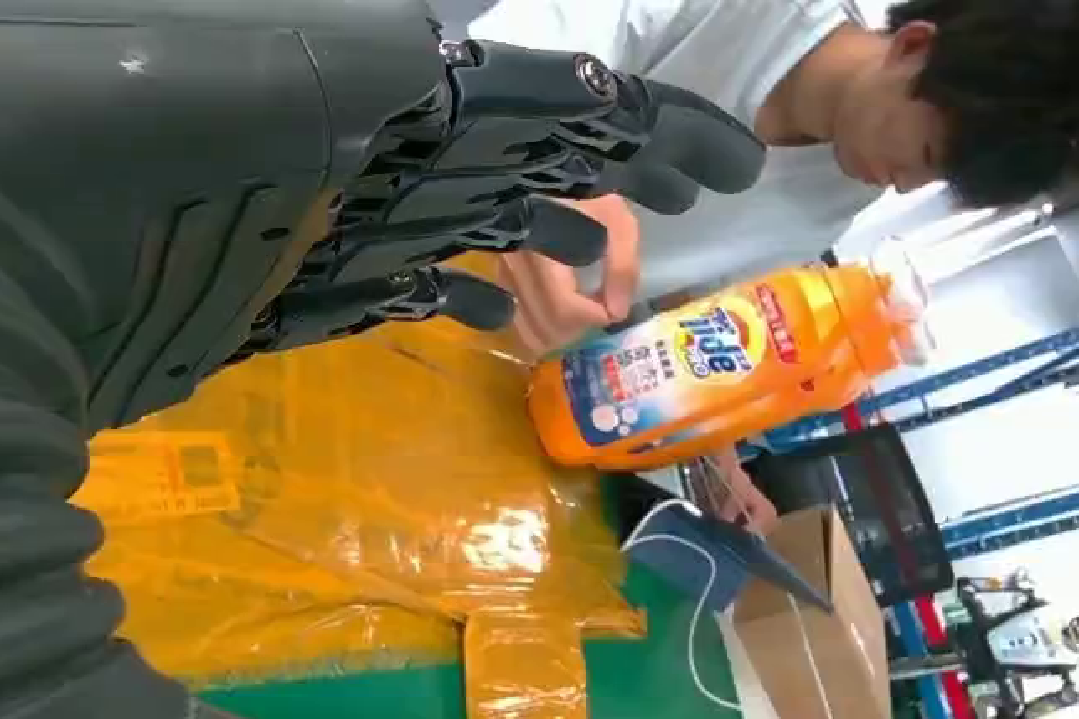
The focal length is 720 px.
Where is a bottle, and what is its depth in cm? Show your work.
Pixel: (768, 352)
Edge pixels: (538, 433), (924, 299)
Size in the image = √((924 - 538)² + (433 - 299)²) = 409 px
Physical size ≈ 26.3 cm
Distance = focal length · physical size / size in the image = 720 · 26.3 / 409 = 46.3 cm
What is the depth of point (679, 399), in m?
0.475
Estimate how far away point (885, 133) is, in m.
0.585
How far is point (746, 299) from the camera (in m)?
0.470
